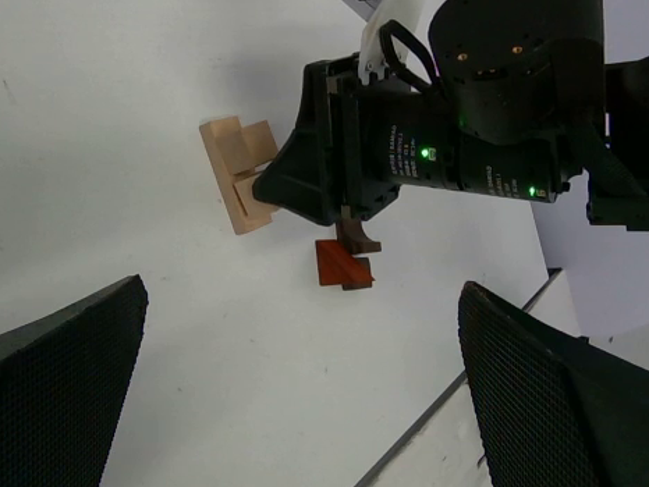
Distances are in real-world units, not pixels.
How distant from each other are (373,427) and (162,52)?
38.3 cm

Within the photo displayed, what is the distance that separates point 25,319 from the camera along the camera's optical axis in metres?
0.311

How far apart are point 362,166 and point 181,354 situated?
18.5 cm

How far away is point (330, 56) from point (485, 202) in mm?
334

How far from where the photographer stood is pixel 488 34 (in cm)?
22.3

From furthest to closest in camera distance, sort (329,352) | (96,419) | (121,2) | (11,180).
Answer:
(329,352), (121,2), (11,180), (96,419)

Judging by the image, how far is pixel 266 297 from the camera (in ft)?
1.469

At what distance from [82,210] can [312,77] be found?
0.549 feet

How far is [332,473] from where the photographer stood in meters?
0.479

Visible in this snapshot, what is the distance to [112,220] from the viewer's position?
0.357m

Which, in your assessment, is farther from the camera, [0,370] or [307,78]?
[307,78]

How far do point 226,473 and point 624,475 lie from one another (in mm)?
375

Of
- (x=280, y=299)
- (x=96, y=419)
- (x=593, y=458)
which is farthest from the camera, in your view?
(x=280, y=299)

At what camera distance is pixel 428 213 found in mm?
646

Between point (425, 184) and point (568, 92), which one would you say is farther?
point (425, 184)

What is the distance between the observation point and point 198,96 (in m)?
0.418

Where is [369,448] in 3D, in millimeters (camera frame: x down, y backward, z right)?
(193, -520, 43)

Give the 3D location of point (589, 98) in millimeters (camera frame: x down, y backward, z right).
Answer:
(-63, -234, 115)

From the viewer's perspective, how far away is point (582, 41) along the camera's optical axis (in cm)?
20.8

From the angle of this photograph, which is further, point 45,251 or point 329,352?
point 329,352

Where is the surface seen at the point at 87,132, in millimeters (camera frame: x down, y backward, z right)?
(-72, -350, -155)

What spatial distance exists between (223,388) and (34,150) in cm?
20.9

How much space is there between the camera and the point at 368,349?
0.536 metres
